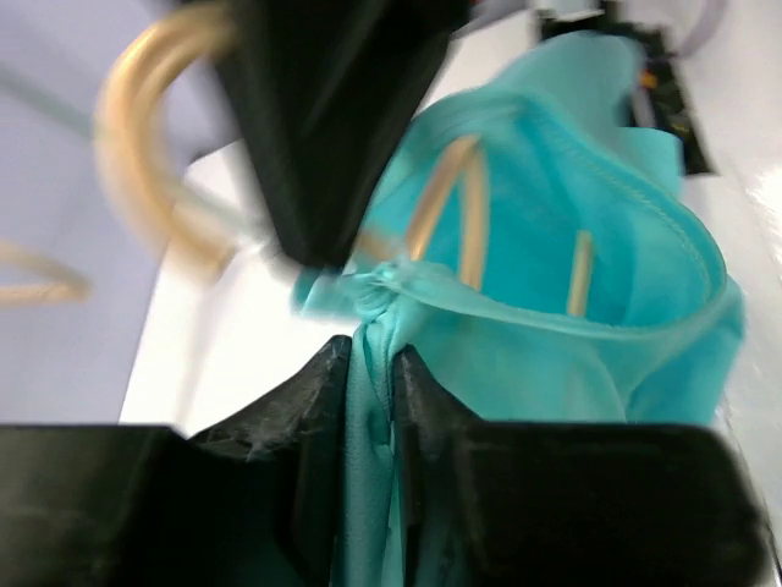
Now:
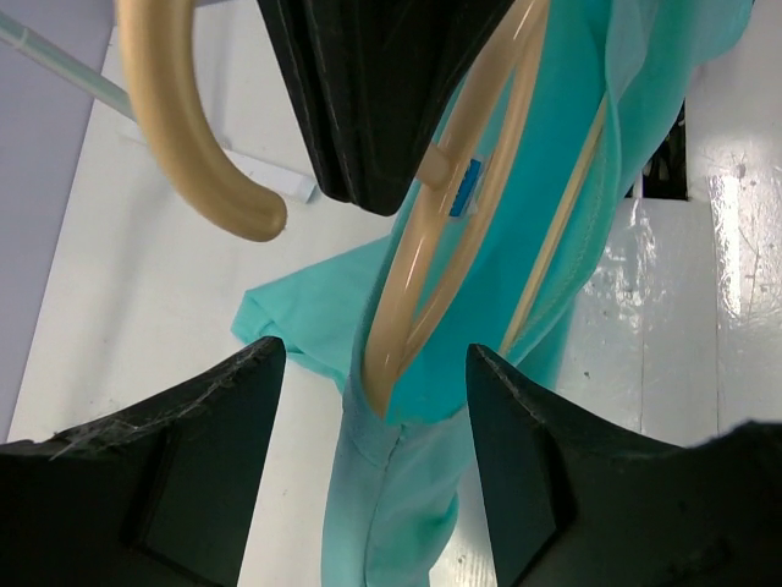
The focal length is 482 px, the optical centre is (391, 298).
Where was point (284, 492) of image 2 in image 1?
hidden
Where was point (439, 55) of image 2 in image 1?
moved
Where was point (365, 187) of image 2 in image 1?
moved
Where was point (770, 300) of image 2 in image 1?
out of view
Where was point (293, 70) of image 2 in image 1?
moved
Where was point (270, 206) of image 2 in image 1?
moved
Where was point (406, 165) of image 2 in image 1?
moved
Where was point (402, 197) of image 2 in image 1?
moved
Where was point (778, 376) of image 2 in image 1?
out of view
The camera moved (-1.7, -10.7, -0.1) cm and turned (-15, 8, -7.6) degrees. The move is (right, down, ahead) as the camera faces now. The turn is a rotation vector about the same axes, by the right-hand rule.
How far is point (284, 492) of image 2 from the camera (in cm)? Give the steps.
Match in image 1: hidden, so can't triangulate
Depth by eye: about 51.6 cm
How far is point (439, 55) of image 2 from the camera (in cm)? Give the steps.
Match in image 1: it moved, so can't triangulate
Depth by eye: about 9.9 cm
